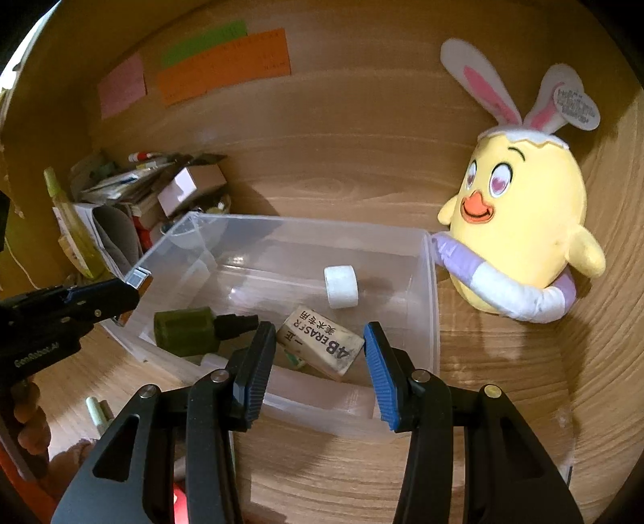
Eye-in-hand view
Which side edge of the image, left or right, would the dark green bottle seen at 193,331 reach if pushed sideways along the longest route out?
Right.
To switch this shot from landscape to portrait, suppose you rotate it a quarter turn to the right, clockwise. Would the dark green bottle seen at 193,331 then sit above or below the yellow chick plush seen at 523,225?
Above.
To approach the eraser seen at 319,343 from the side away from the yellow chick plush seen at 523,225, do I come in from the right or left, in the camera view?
Left.
